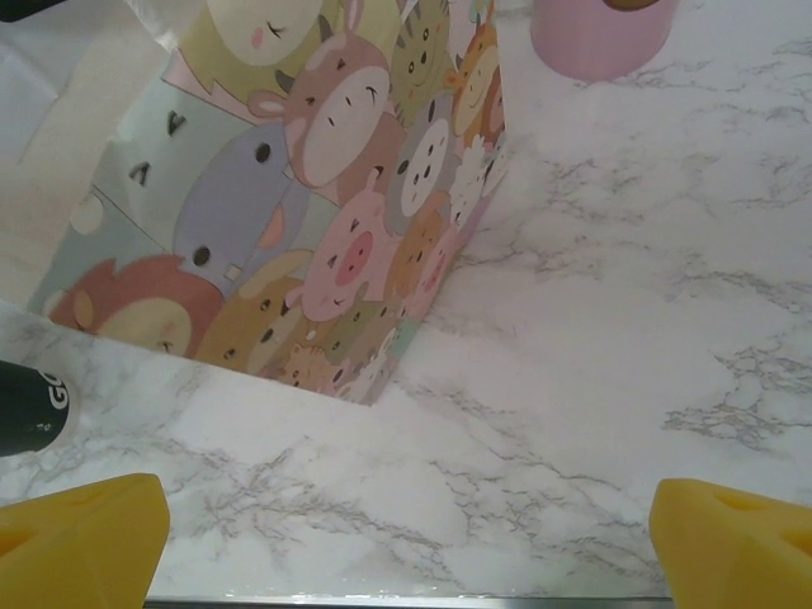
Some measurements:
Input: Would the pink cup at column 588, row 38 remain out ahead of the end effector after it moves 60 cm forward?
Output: No
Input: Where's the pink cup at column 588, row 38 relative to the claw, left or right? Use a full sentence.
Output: Relative to the gripper, the pink cup at column 588, row 38 is on the right.
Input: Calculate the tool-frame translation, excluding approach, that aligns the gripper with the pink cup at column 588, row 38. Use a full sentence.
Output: The sideways and vertical offset from the gripper's axis to the pink cup at column 588, row 38 is 12.5 cm to the right and 9.9 cm up.
